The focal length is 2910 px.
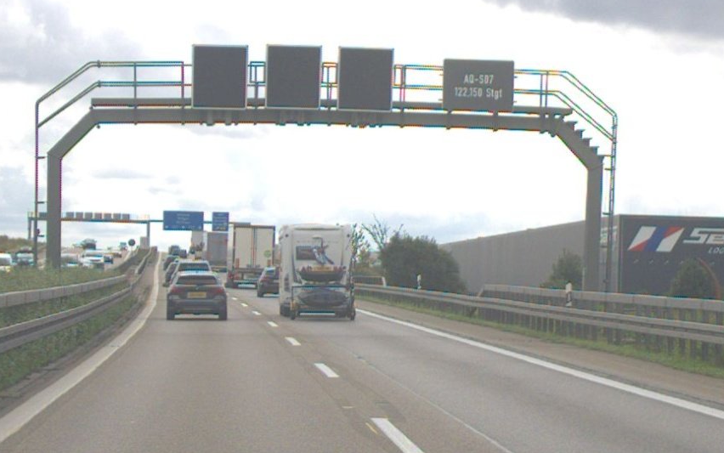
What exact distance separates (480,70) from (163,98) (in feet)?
26.2

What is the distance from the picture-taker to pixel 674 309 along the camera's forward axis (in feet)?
197

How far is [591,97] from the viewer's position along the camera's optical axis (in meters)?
73.3

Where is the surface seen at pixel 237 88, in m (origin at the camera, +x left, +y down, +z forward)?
(3.11, -3.43, 73.02)

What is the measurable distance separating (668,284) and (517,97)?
270 inches

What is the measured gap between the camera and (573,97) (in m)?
74.6

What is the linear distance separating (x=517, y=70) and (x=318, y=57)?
5046 millimetres

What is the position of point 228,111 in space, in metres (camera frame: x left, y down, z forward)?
(3.35, -2.85, 72.88)

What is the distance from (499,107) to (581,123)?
7.33 feet

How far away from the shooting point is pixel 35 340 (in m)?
39.0

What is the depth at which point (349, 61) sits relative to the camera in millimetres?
72776

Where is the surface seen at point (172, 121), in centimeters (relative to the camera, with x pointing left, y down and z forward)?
(476, -263, 7342)

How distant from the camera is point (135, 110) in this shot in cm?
7336

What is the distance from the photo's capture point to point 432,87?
7356 centimetres

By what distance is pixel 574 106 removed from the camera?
242 ft

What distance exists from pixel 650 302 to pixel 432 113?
466 inches

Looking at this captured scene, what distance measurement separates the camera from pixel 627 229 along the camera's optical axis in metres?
74.1

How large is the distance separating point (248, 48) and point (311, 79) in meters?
1.77
